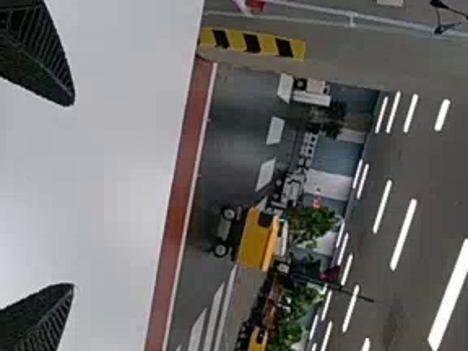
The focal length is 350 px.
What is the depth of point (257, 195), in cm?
713.8
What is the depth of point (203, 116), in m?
3.262
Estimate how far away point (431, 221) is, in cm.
491.7
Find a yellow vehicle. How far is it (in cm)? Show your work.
Position in the image: (251, 234)
Opposite edges: (240, 263), (254, 208)
Apparent size = √((254 − 240)² + (263 − 208)²) = 57 px
True size ≈ 72.1 cm
Depth = focal length × true size / apparent size = 350 × 72.1 / 57 = 442.7 cm
